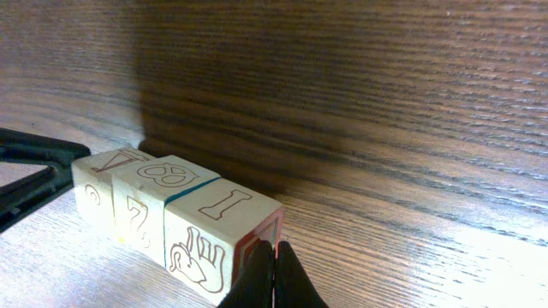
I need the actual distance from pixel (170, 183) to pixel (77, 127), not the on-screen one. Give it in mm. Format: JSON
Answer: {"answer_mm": 100}
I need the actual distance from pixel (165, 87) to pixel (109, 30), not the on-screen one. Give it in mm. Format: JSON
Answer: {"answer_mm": 42}
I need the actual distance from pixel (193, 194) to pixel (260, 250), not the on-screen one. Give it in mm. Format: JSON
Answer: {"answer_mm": 33}
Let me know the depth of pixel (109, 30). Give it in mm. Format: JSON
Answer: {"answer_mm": 134}
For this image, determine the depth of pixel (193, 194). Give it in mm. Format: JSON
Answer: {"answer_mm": 100}
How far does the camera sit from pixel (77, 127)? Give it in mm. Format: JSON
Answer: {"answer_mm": 161}
